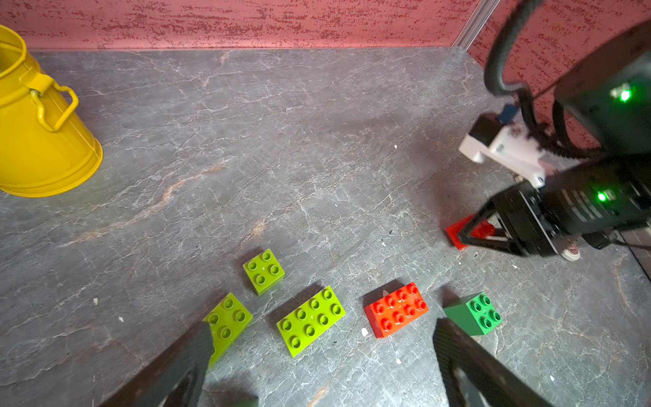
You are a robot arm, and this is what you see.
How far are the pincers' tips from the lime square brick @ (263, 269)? about 15.3 cm
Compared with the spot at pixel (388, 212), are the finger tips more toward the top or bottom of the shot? bottom
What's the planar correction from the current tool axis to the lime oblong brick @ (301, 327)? 2.0 cm to the left, 11.1 cm down
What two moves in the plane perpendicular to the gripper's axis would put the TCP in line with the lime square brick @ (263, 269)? 6.2 cm to the left, 7.6 cm down
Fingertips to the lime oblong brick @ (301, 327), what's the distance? about 14.0 cm
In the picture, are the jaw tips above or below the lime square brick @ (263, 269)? below
